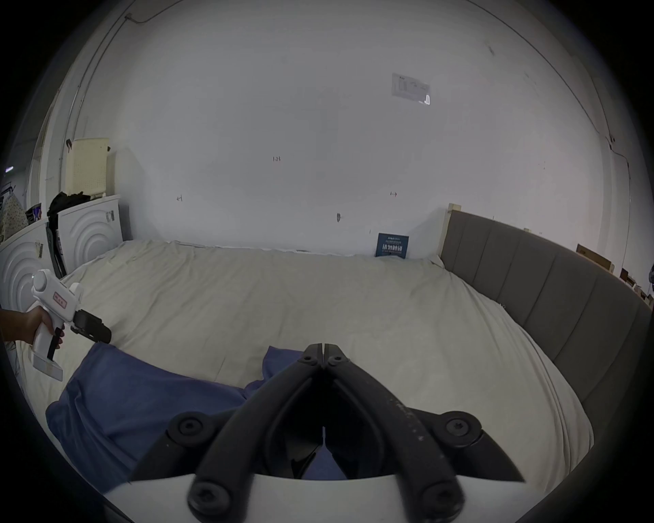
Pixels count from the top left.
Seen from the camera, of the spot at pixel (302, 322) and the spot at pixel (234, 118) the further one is the spot at pixel (234, 118).
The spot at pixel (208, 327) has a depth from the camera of 38 cm.
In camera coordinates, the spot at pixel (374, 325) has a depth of 45 cm.
